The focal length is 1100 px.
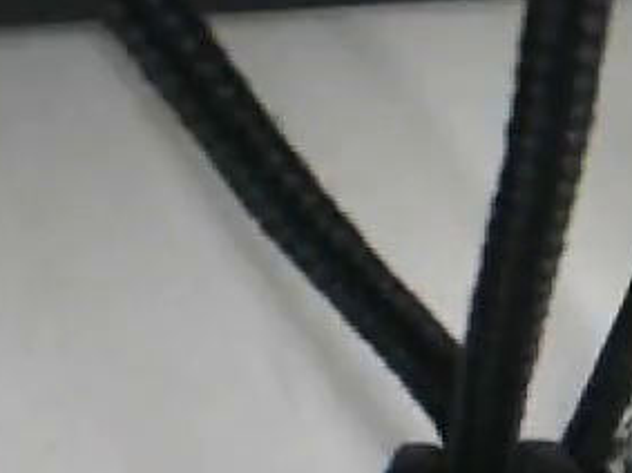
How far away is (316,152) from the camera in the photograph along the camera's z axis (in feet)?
0.774

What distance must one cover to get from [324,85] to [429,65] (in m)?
0.023

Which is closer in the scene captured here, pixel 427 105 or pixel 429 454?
pixel 429 454

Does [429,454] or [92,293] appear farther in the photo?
[92,293]

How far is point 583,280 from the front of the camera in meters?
0.218

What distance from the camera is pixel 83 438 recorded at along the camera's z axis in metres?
0.226

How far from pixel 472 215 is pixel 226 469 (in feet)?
0.234

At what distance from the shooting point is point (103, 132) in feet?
0.802

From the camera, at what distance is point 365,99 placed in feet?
0.779

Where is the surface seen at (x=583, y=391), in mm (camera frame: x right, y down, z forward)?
(51, 30, 206)

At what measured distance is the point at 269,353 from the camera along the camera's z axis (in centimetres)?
22.5

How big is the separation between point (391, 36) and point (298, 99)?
0.025 m

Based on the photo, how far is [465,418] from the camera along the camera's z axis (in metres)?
0.108

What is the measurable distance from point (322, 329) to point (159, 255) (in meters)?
0.038

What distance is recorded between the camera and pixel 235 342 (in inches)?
8.92

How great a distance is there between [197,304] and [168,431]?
2.6cm

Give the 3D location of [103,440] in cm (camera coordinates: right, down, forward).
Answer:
(-4.2, 4.1, 22.5)

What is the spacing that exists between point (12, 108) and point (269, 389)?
3.33 inches

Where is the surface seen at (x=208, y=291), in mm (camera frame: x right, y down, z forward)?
(-22, 11, 231)

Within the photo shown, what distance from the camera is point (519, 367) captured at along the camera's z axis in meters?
0.106
